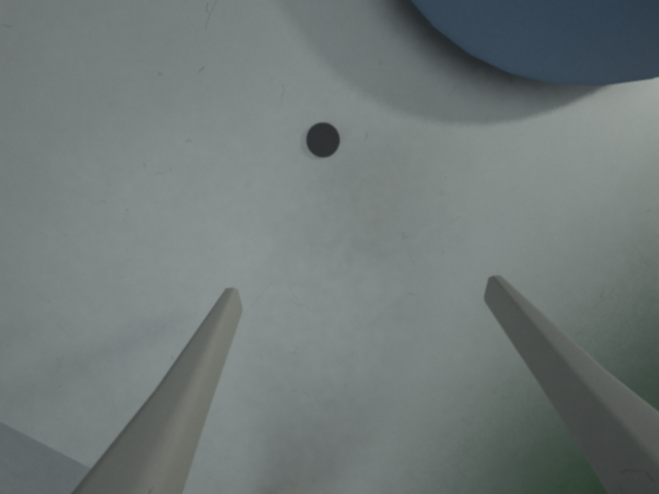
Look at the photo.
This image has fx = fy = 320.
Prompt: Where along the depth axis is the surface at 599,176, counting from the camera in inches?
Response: Approximately 7.6 inches.

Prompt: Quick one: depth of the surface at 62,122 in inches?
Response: Approximately 8.3 inches.

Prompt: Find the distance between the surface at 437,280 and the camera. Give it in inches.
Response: Approximately 8.8 inches.

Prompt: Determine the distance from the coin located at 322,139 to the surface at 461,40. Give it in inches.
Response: Approximately 3.4 inches.

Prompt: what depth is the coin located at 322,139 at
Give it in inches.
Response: Approximately 7.8 inches.

